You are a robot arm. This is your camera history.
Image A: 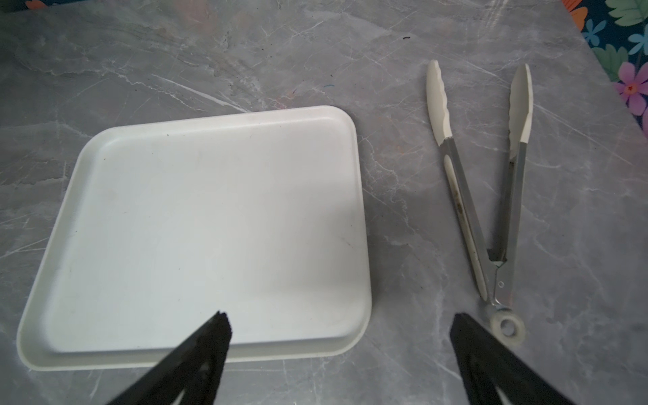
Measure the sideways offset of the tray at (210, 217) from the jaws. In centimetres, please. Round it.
13 centimeters to the left

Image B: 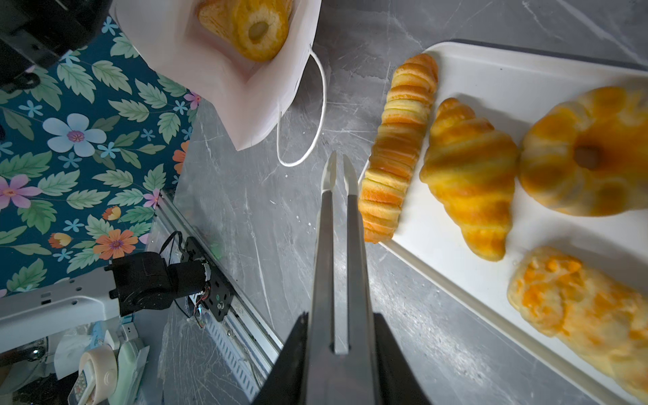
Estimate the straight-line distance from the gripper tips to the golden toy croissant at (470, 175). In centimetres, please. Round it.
16 centimeters

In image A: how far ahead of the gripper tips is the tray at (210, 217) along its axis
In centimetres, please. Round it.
13 centimeters

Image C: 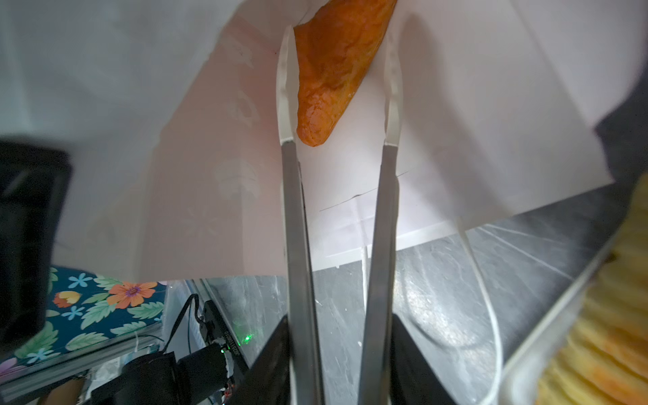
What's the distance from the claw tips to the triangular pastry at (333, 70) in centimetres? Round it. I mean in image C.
17 centimeters

